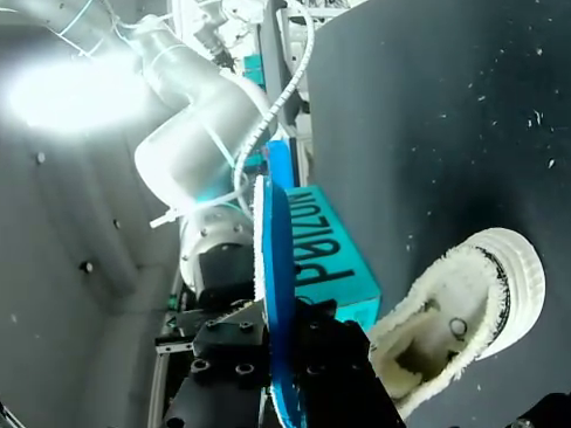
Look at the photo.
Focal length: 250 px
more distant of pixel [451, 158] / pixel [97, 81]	Pixel [97, 81].
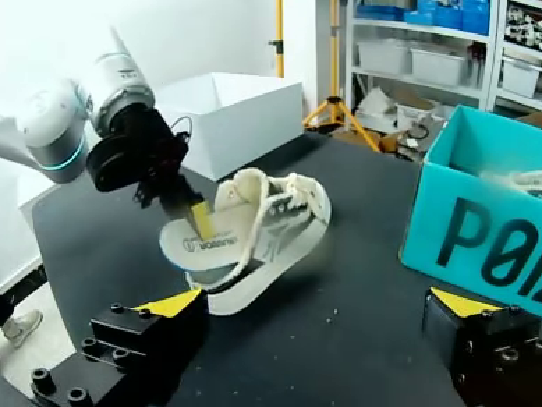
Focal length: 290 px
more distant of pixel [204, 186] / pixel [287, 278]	Pixel [204, 186].
